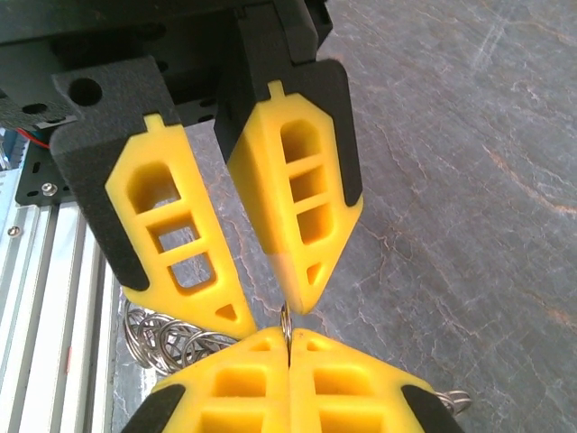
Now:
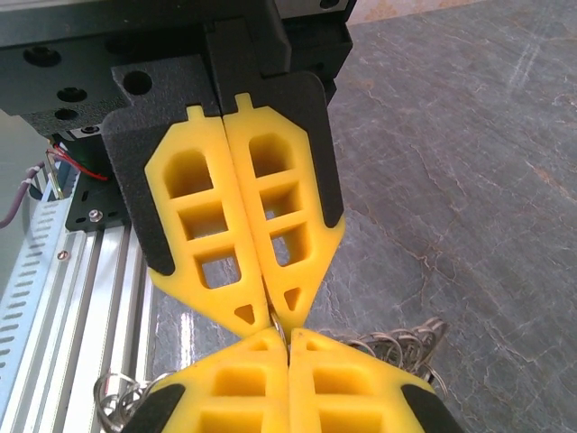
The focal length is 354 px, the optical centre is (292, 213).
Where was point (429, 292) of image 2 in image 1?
[387, 271]
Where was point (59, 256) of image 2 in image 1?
[10, 232]
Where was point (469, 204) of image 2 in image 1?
[428, 186]
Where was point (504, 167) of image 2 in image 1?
[463, 151]
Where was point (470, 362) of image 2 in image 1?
[420, 335]
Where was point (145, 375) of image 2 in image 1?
[108, 354]
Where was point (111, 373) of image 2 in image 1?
[72, 352]
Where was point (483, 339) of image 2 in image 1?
[433, 315]
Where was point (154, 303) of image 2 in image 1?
[116, 281]
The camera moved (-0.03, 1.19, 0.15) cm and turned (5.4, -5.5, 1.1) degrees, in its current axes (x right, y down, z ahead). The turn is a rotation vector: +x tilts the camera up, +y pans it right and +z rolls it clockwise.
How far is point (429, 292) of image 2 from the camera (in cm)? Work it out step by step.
Same point in image 1: (387, 271)
Lens distortion: small
With the camera's turn undone = (387, 271) rotated by (-5.4, 5.5, -1.1) degrees = (428, 306)
Disparity in y = 306 - 292 = 14 px
Pixels from centre = 306 - 213 = 93 px
Depth = (focal length * move down - pixels from centre * move ahead) / disparity = (354 * 1.19 - 93 * 0.15) / 14 = (421.26 - 13.95) / 14 = 407.31 / 14 = 29.1 cm
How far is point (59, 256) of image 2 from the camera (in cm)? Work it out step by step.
Same point in image 1: (10, 232)
Lens distortion: small
With the camera's turn undone = (10, 232) rotated by (-5.4, 5.5, -1.1) degrees = (60, 268)
Disparity in y = 268 - 256 = 12 px
Pixels from centre = 268 - 213 = 55 px
Depth = (focal length * move down - pixels from centre * move ahead) / disparity = (354 * 1.19 - 55 * 0.15) / 12 = (421.26 - 8.25) / 12 = 413.01 / 12 = 34.4 cm
